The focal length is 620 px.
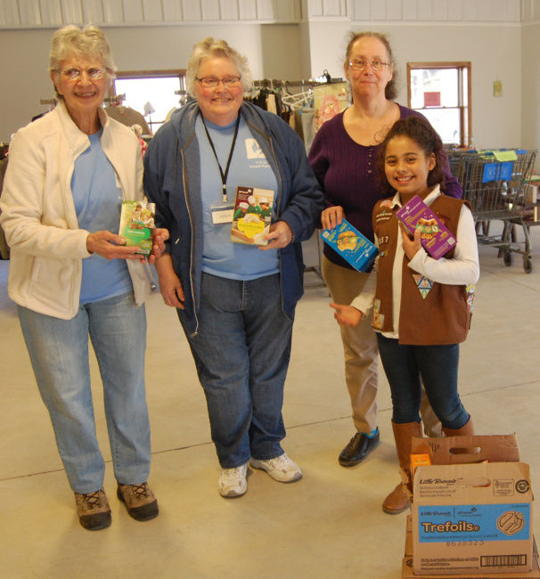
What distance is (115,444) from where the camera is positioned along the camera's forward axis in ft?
7.07

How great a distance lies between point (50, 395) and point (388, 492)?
48.5 inches

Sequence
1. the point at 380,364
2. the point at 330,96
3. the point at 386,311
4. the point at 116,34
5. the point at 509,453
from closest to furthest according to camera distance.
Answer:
the point at 509,453, the point at 386,311, the point at 380,364, the point at 330,96, the point at 116,34

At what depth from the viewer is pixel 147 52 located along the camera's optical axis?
9531 millimetres

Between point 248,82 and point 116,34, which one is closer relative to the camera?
point 248,82

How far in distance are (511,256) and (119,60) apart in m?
6.60

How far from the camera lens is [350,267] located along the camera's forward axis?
2.31 meters

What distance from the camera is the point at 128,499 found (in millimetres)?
2203

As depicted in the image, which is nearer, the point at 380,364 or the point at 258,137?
the point at 258,137

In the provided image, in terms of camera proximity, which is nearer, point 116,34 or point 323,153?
point 323,153

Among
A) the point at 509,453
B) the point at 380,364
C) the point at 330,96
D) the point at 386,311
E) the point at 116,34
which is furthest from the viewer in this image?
the point at 116,34

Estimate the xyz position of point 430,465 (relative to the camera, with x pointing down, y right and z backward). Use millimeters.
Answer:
(455, 416, -1612)

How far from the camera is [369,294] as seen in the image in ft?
6.97

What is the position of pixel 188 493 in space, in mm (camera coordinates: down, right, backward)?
(766, -306, -2336)

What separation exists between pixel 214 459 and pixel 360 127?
1.44 m

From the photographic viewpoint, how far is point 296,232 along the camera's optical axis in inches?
82.7

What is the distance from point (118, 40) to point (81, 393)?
859cm

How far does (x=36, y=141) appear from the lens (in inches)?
71.7

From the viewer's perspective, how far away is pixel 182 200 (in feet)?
6.65

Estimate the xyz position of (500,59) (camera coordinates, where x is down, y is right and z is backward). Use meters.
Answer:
(-4.07, 4.07, -11.02)

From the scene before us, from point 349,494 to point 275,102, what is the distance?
3.54 m

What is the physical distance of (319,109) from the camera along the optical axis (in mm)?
4871

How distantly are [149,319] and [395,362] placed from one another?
307 cm
